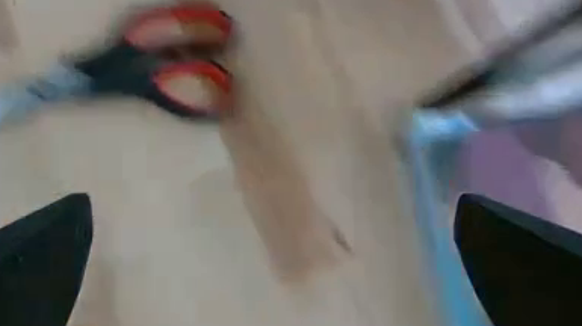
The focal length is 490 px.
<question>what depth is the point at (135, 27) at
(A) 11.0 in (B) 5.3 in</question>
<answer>A</answer>
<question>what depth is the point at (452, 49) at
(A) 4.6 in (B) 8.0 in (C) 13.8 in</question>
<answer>C</answer>
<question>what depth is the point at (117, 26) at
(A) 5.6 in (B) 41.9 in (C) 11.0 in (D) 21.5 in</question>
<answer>C</answer>
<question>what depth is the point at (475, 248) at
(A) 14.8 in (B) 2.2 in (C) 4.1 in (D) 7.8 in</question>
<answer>C</answer>
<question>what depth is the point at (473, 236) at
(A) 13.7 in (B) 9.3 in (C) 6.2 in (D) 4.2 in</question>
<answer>D</answer>
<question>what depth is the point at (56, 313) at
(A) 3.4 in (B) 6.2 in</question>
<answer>A</answer>
